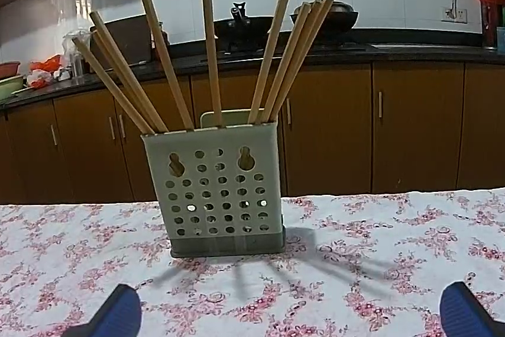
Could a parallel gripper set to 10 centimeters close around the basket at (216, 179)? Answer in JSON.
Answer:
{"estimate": false}
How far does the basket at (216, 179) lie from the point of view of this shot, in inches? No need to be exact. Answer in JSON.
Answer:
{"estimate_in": 14}
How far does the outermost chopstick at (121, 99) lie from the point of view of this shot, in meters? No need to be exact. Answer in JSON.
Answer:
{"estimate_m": 0.31}
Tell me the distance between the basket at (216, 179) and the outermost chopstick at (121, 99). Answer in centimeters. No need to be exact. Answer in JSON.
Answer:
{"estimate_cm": 12}
